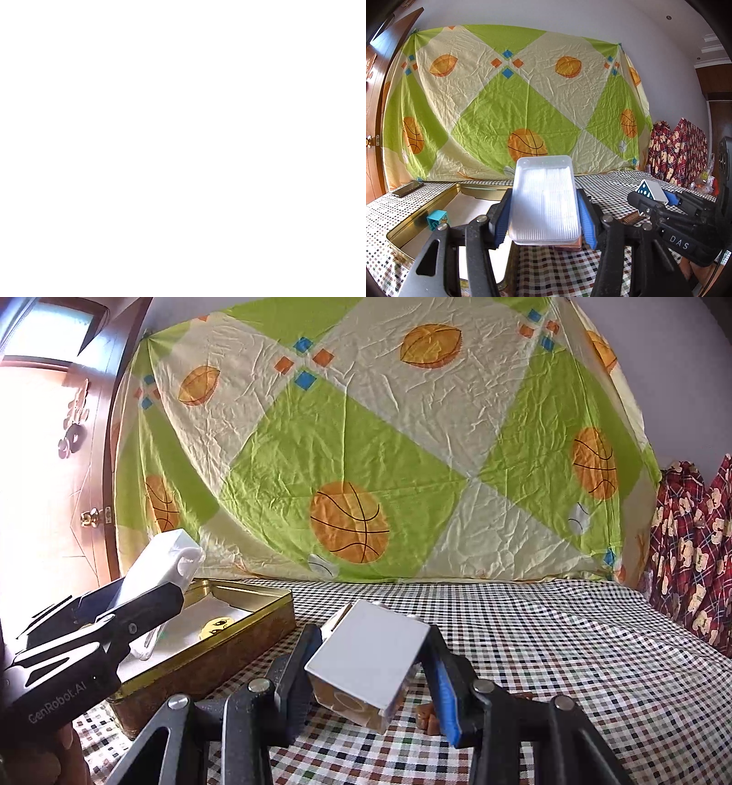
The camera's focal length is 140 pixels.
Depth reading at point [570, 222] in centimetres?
9.2 centimetres
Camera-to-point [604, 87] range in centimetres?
58.6 centimetres
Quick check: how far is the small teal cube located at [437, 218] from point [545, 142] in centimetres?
44.6 centimetres
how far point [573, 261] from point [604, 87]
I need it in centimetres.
69.9 centimetres
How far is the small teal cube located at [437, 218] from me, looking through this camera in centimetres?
17.6 centimetres
